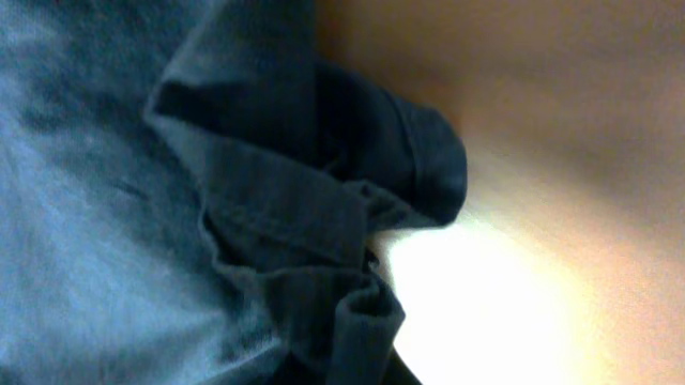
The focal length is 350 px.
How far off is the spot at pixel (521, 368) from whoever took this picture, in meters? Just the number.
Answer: 0.108
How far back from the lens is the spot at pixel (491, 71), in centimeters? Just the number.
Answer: 7.9
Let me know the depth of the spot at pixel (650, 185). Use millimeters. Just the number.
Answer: 82
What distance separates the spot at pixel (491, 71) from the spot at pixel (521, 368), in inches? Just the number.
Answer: 3.6
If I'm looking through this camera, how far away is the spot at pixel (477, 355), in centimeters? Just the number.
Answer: 11.0
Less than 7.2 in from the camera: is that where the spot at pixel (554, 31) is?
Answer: yes
